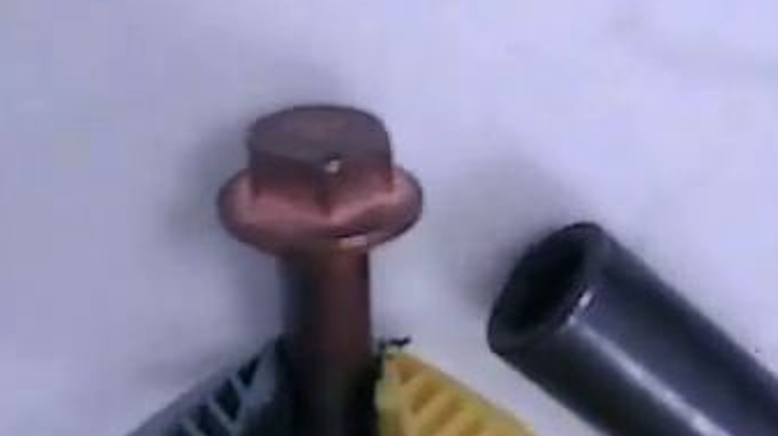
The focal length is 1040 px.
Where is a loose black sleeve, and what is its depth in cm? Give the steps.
Pixel: (652, 374)
Edge pixels: (607, 435), (700, 315)
Size in the image = √((700 - 607)² + (435 - 315)²) = 152 px
Physical size ≈ 1.7 cm
Distance from the camera = focal length · physical size / size in the image = 1040 · 1.7 / 152 = 11.6 cm
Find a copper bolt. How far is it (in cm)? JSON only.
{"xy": [317, 185], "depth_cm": 10.3}
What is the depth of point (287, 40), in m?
0.115
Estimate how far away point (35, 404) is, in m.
0.128
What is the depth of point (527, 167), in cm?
12.1
